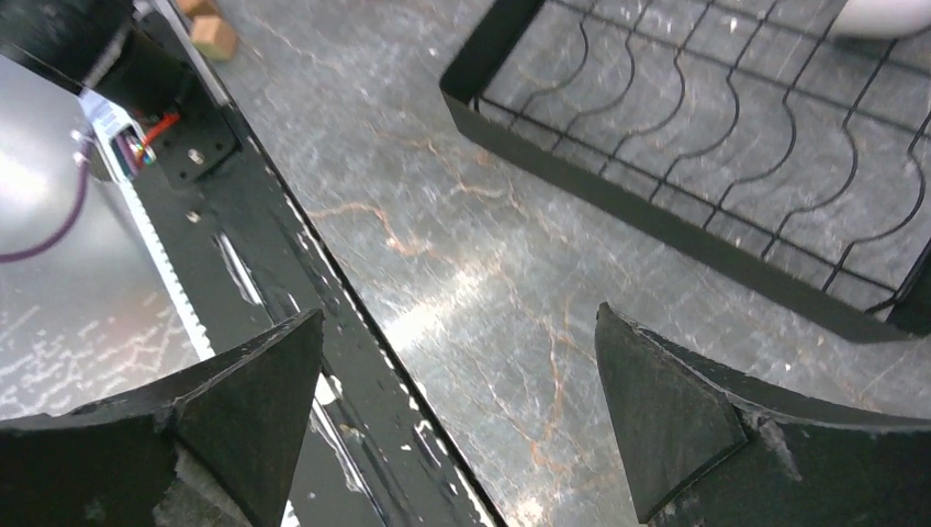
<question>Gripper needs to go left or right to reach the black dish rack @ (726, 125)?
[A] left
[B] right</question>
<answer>B</answer>
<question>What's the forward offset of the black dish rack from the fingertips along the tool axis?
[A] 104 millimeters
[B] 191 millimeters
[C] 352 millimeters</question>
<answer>B</answer>
